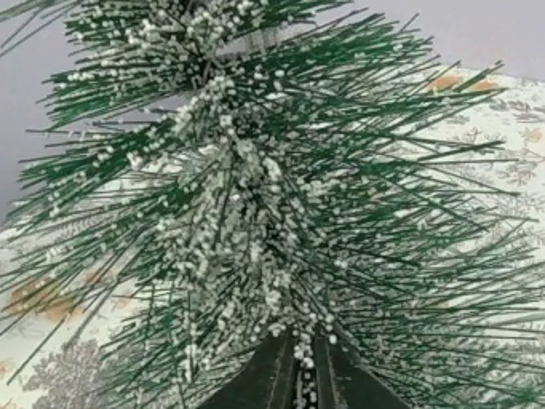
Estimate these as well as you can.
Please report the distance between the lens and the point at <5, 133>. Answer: Somewhere near 677 mm.
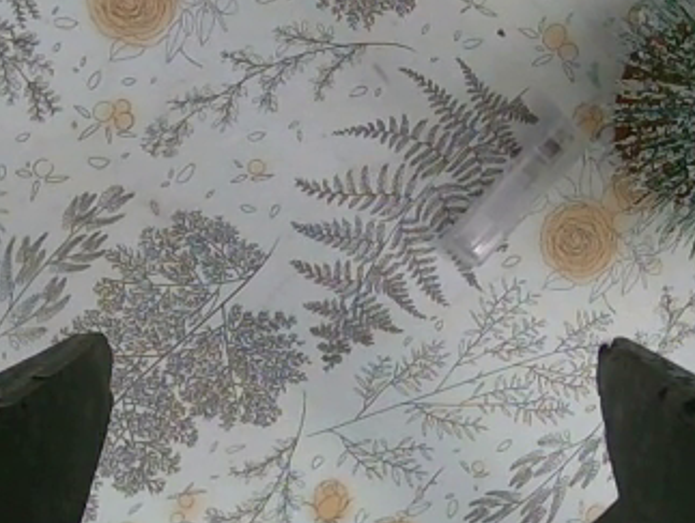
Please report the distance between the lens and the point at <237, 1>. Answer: Somewhere near 380 mm.
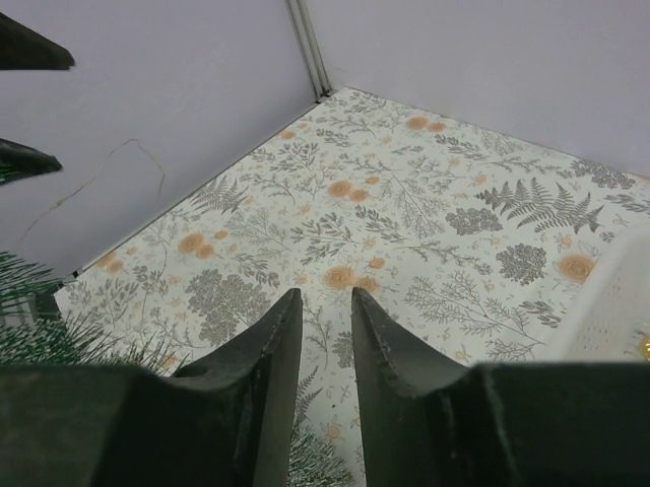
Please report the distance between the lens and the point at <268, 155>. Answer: Somewhere near 778 mm.
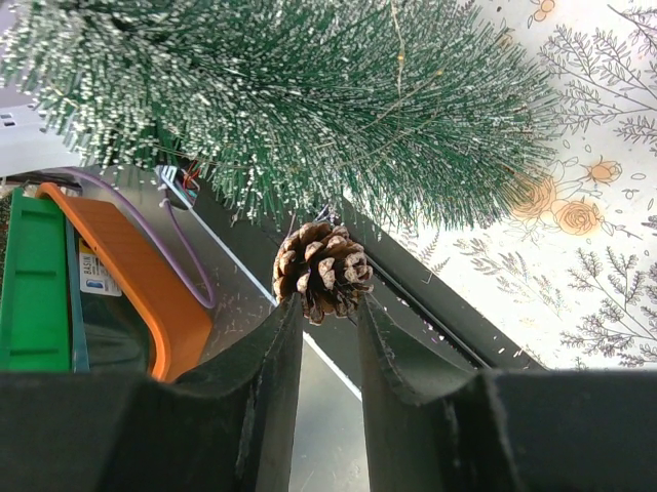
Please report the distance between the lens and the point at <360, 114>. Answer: Somewhere near 172 mm.
